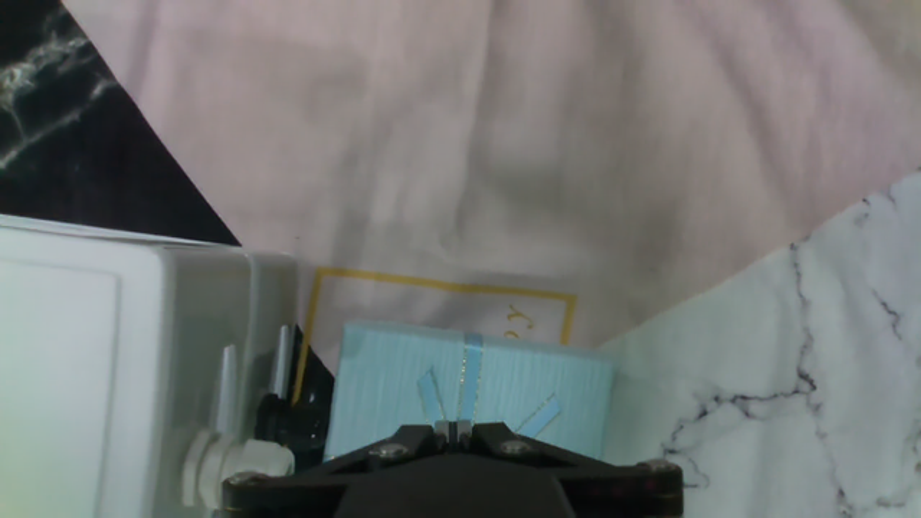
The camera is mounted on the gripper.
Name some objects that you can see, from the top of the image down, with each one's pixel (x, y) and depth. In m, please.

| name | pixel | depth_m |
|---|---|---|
| pink cloth | [636, 157] | 0.424 |
| white plastic box | [118, 348] | 0.222 |

